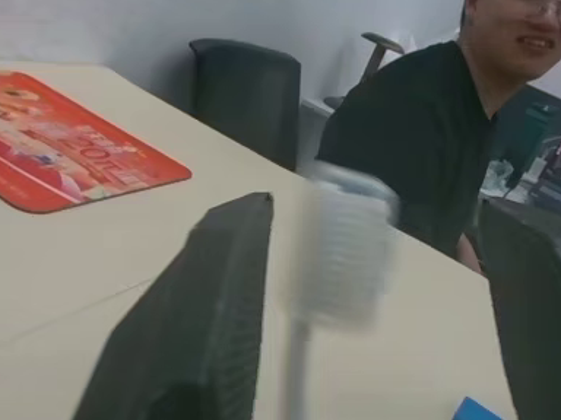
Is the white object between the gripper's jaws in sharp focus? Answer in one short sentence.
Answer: No, the white object between the jaws is blurry.
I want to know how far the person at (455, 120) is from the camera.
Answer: approximately 86.8 cm
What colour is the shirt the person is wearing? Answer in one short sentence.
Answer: The person's shirt is black.
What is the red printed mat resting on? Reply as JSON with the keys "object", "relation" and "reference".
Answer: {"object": "red printed mat", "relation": "on", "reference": "table"}
